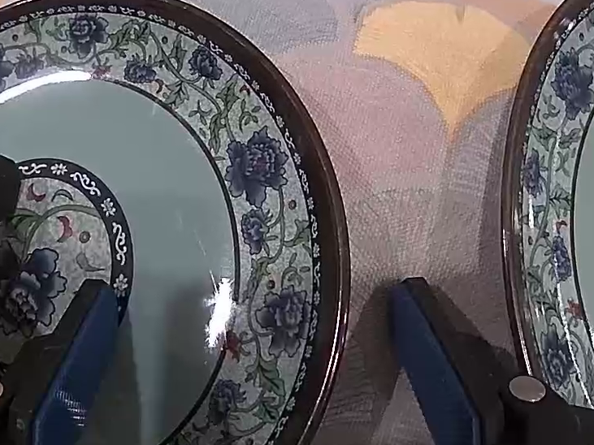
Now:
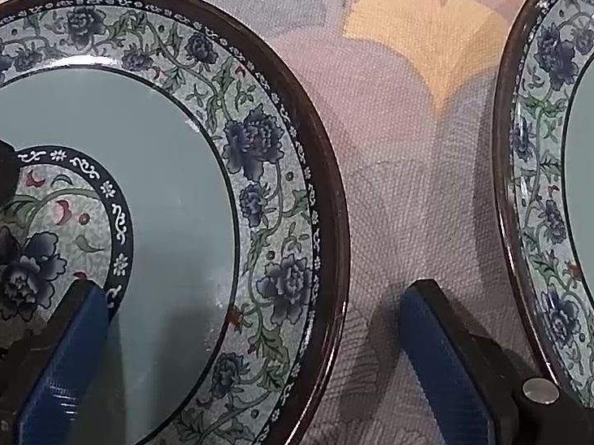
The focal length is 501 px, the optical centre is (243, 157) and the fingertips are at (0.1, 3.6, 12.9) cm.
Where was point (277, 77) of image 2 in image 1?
[281, 99]
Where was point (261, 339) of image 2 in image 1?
[258, 370]
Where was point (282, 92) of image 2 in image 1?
[286, 116]
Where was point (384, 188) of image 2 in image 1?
[390, 219]
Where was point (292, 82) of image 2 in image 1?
[296, 105]
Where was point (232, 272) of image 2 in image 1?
[232, 299]
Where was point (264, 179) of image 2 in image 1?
[266, 205]
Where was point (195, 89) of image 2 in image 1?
[198, 106]
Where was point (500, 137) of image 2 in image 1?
[511, 166]
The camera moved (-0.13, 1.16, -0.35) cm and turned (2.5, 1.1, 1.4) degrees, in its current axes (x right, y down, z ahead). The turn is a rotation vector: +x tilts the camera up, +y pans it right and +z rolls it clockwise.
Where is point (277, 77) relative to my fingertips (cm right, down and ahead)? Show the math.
Match in image 1: (281, 99)
Lens distortion: small
Corrected for the turn = (281, 99) rotated by (-2.5, -1.1, -1.4) degrees = (270, 120)
Disparity in y = 120 - 77 = 43 px
Pixels from centre = 120 - 157 = -37 px
Depth = (focal length * move down - pixels from centre * move ahead) / disparity = (501 * 1.16 - (-37) * (-0.35)) / 43 = (581.16 - 12.95) / 43 = 568.21 / 43 = 13.2 cm
Right of the camera = (x - centre x) * depth / focal length = (277 - 243) * 13.2 / 501 = 0.9 cm
Down from the camera = (y - centre y) * depth / focal length = (77 - 157) * 13.2 / 501 = -2.1 cm
From the fingertips = (right, down, depth) - fingertips = (0.9, -2.1, 13.2) - (0.1, 3.6, 12.9) = (0.8, -5.7, 0.3) cm
Would closing now pinch that exact spot? no
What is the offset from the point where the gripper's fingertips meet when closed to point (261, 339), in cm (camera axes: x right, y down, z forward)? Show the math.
Match in image 1: (258, 370)
Lens distortion: too large to triangulate
Estimated depth ~ 10.9 cm
Right of the camera ~ 0.4 cm
Down from the camera ~ 4.2 cm
From the fingertips = (right, down, depth) - fingertips = (0.4, 4.2, 10.9) - (0.1, 3.6, 12.9) = (0.3, 0.6, -2.0) cm
Would closing now pinch that exact spot? yes
